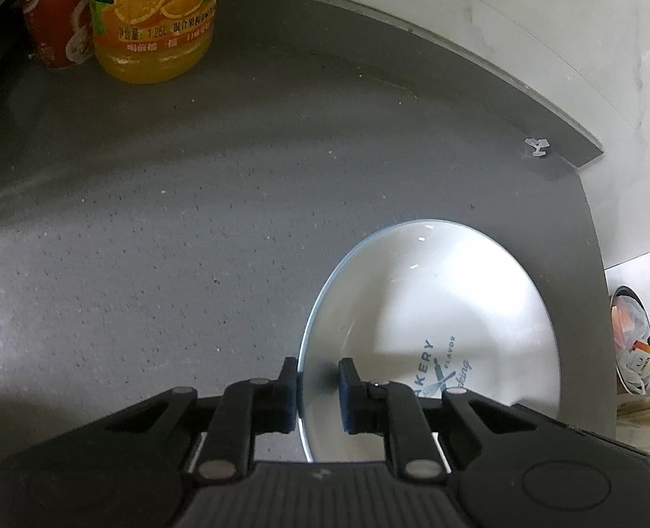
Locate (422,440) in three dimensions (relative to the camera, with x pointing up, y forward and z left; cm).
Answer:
(-3.8, 6.7, -2.1)

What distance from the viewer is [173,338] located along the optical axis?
0.513 feet

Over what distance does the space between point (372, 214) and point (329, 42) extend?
0.151 m

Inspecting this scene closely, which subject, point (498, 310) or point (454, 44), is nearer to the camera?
point (498, 310)

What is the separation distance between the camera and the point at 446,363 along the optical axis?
17.7cm

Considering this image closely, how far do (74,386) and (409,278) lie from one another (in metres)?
0.180

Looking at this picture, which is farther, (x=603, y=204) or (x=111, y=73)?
(x=603, y=204)

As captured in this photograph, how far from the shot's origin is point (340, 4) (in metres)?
0.213

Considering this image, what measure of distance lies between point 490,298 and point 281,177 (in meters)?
0.141

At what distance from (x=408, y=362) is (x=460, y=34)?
0.267m

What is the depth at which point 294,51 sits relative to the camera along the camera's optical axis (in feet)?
0.804

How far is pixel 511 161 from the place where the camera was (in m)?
0.298

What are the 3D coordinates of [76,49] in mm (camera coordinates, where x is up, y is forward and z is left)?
(155, 166, 174)

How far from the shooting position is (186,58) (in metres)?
0.189

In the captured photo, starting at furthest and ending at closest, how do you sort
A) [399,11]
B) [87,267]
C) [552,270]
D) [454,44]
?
[552,270], [454,44], [399,11], [87,267]

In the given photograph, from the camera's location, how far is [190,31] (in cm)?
16.8

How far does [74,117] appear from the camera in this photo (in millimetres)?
170

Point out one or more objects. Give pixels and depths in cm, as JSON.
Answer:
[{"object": "speckled grey table", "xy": [182, 232], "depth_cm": 17.4}]
